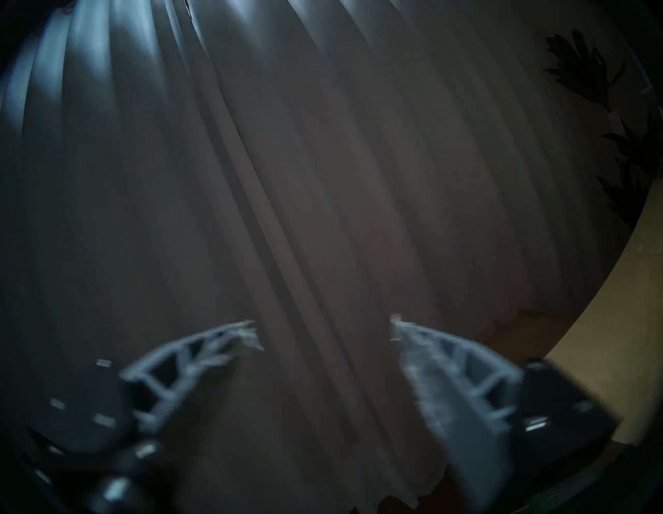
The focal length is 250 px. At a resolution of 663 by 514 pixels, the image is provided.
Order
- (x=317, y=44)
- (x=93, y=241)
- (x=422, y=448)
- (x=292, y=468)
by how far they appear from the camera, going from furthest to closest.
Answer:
1. (x=317, y=44)
2. (x=422, y=448)
3. (x=292, y=468)
4. (x=93, y=241)

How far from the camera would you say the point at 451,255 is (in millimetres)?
925

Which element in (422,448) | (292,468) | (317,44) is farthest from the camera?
(317,44)

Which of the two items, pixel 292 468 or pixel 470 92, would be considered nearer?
pixel 292 468

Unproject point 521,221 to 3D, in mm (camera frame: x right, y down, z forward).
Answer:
(826, -144, 973)

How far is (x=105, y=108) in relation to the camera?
0.680 m

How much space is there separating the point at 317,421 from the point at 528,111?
157.2cm

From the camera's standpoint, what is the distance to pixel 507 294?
980 millimetres

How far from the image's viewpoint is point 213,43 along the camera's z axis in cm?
76.6

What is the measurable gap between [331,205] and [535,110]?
3.756 ft

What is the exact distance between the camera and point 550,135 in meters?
1.009

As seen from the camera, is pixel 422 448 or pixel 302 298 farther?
pixel 422 448

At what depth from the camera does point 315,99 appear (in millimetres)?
840

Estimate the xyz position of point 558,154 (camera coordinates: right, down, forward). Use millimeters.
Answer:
(1130, -490, 1012)

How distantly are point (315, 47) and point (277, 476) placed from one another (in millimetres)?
1516

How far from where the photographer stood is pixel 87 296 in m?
0.625

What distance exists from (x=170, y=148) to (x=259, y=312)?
57.4cm

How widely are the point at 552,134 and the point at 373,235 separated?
1.100 m

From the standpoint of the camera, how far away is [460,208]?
3.132 feet

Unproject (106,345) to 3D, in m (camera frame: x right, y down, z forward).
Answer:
(-0.637, 0.262, 0.626)

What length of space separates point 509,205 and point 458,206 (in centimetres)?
24.8

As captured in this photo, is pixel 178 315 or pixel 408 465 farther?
pixel 408 465

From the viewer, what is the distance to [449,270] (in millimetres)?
920
